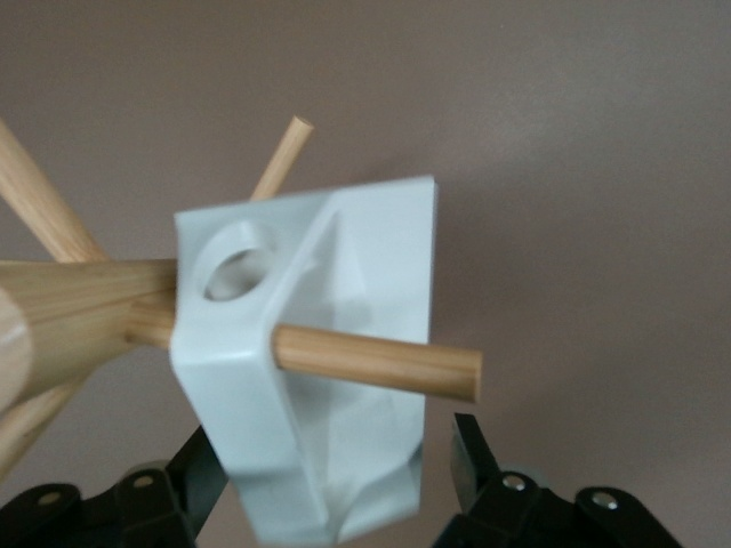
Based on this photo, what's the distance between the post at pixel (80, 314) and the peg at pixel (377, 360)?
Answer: 5.6 cm
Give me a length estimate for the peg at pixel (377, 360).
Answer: 4.2 cm
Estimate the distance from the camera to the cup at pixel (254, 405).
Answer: 9.8 cm
